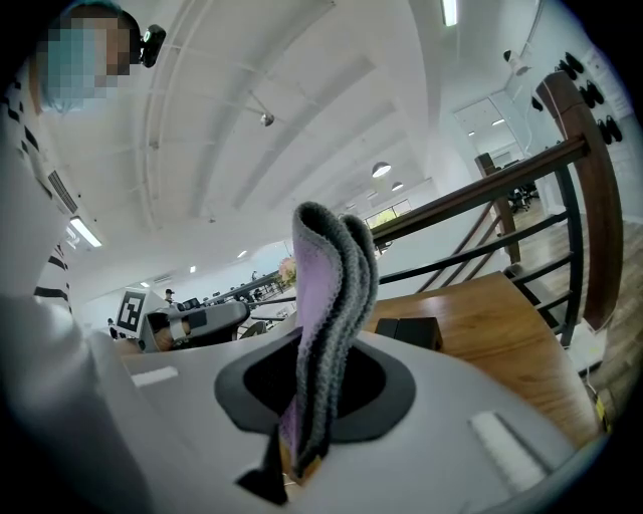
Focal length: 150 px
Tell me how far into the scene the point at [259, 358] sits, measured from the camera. roughly 0.06 m
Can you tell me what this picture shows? A wrist or gripper camera's fisheye view shows a folded grey and purple cloth held upright in front of a wooden surface with a dark railing, inside a large white-ceilinged room.
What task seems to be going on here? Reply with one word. Folding
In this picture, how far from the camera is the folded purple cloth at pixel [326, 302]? roughly 0.08 m
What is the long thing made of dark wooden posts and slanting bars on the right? A railing
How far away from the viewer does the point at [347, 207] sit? roughly 6.75 m
